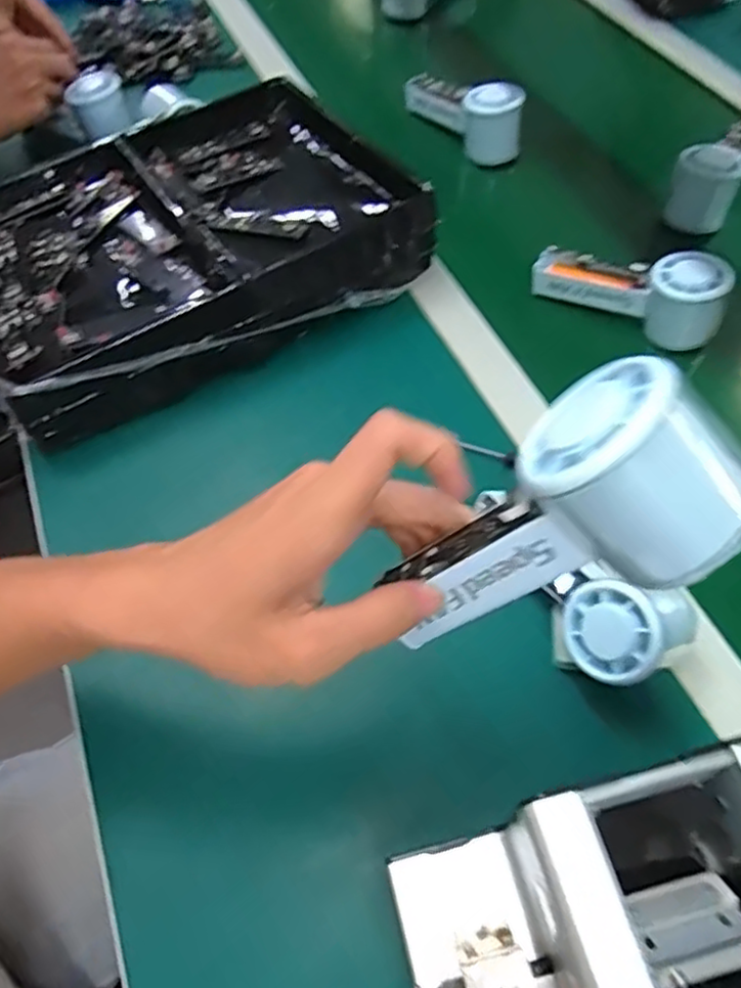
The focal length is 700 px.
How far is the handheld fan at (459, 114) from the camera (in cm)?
73.2
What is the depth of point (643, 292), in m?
0.550
